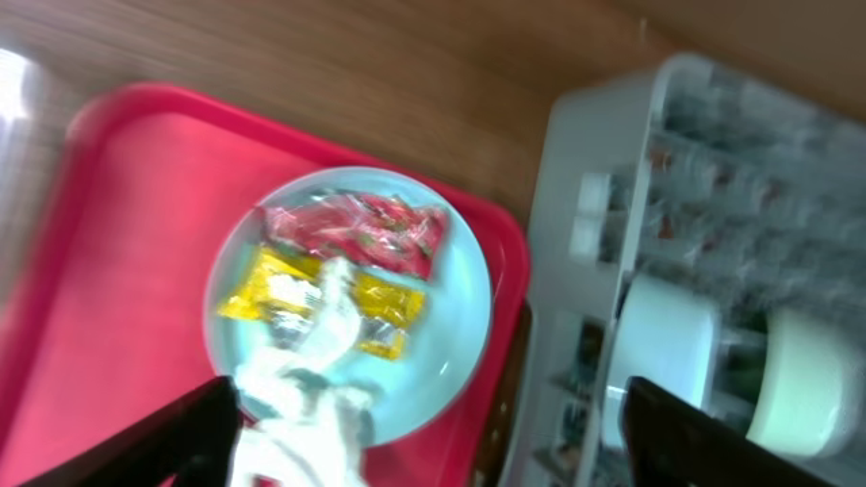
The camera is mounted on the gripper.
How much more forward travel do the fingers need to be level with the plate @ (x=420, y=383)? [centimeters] 17.3
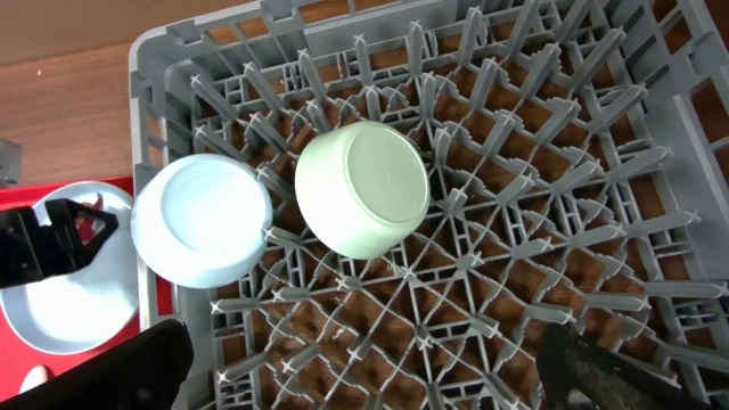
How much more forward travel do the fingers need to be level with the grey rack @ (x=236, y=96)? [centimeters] 36.3
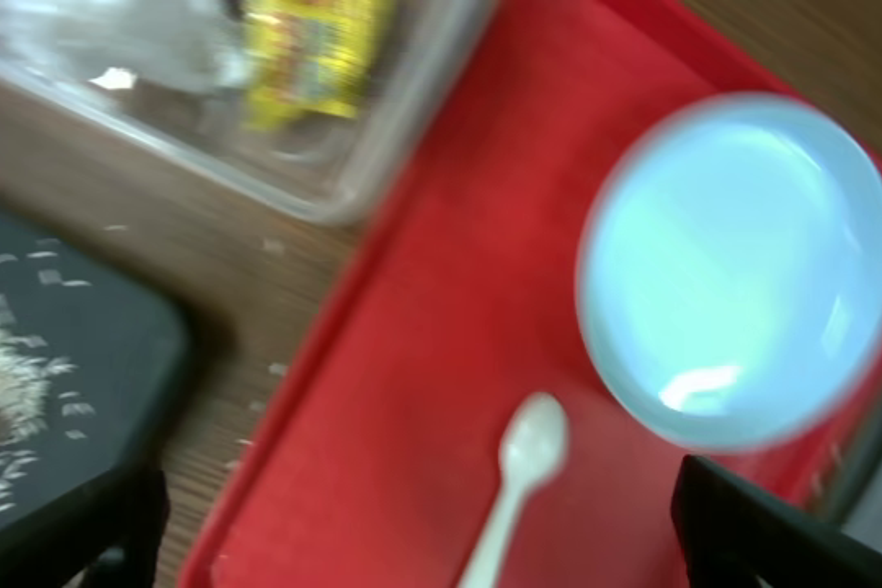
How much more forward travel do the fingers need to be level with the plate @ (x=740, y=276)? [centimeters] 20.4
